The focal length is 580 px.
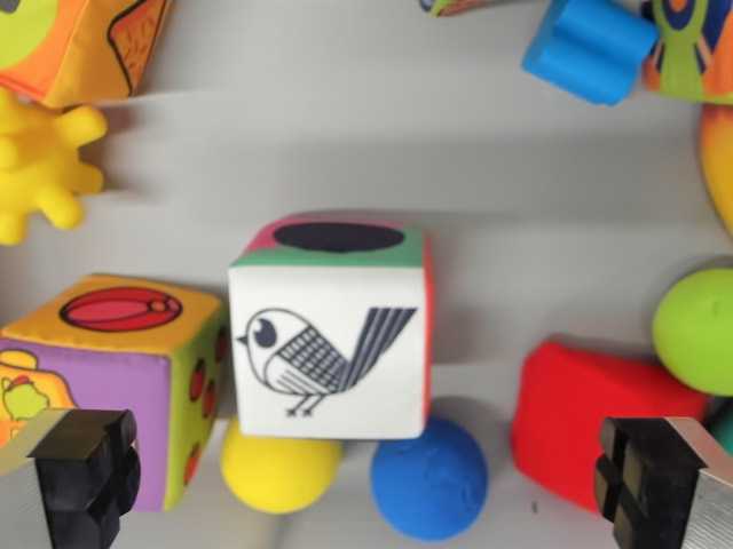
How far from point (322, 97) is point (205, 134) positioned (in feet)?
0.199

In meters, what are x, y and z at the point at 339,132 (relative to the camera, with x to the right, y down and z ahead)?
(-0.018, -0.071, 0.285)

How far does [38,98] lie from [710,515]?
237 mm

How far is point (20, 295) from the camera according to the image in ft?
1.016

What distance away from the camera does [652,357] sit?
12.48 inches

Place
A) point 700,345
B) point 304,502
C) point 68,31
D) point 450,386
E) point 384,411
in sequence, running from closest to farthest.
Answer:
point 68,31 → point 384,411 → point 700,345 → point 304,502 → point 450,386

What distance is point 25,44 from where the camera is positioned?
20.6 centimetres

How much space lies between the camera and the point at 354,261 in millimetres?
229

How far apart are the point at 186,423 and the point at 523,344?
177mm

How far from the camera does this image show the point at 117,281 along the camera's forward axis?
30.2 centimetres

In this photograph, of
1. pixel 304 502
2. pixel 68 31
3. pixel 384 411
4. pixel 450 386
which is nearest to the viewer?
pixel 68 31

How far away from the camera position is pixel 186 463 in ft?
0.870

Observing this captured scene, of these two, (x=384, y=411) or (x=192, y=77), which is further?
(x=192, y=77)

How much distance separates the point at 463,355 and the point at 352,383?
10.1 cm

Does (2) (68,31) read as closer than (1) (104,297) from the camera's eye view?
Yes

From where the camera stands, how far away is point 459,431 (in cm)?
30.8

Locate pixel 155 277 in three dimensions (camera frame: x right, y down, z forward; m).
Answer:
(-0.117, 0.001, 0.310)

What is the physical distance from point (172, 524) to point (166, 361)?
16.5 centimetres

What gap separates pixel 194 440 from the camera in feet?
0.889

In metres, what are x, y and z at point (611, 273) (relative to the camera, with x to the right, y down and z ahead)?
(0.123, -0.001, 0.304)

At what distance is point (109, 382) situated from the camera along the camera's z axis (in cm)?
23.8

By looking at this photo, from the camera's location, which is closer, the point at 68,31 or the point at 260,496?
the point at 68,31
